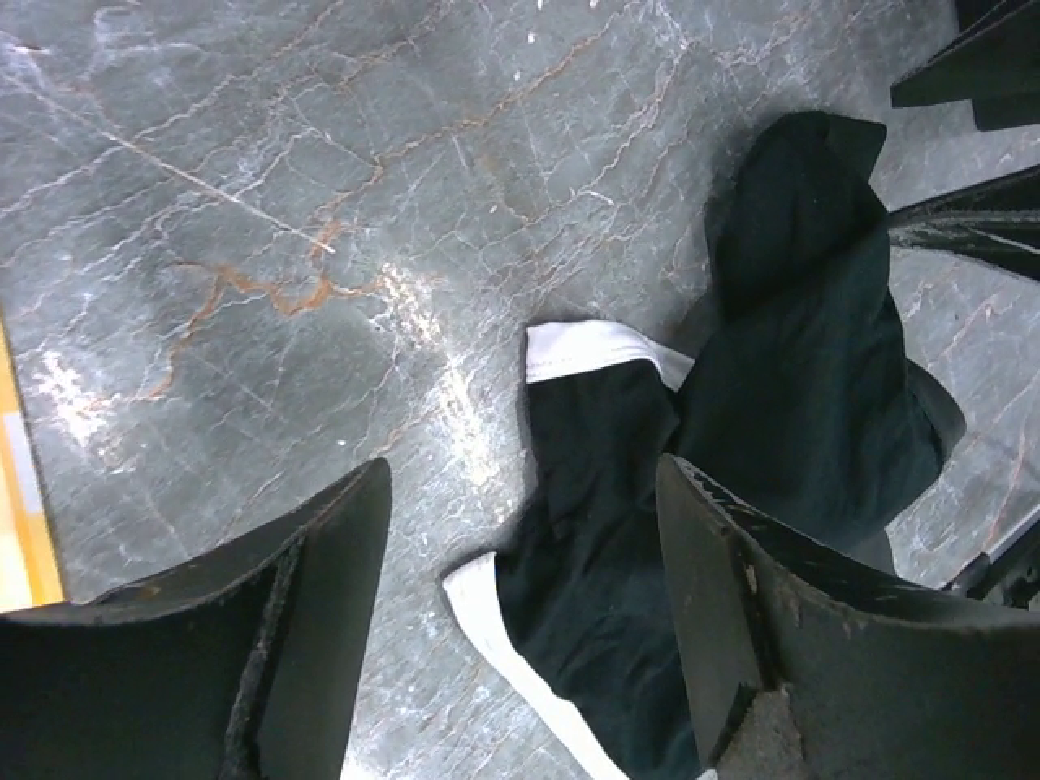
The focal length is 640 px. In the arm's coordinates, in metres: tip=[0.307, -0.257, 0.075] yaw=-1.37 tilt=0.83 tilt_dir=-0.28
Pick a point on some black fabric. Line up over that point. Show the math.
Black fabric: at (803, 407)
Where the gripper would land: (434, 420)
Offset right in the picture ≈ 0.109 m
Offset up in the picture ≈ 0.003 m
Picture right, in the arm's axes = (cos(yaw), sin(yaw)) = (cos(-1.37), sin(-1.37)) = (0.199, -0.980)
Picture up, in the arm's axes = (-sin(yaw), cos(yaw)) = (0.980, 0.199)
Move = offset right × picture right + offset up × picture up = 0.109 × (0.199, -0.980) + 0.003 × (0.980, 0.199) = (0.025, -0.106) m
Goal = tip + move = (0.307, -0.257) + (0.025, -0.106) = (0.332, -0.363) m
Length of the move = √(0.025² + (-0.106)²) = 0.109 m
Lined up before the move (within 0.02 m)? 0.109 ≥ 0.02, so no
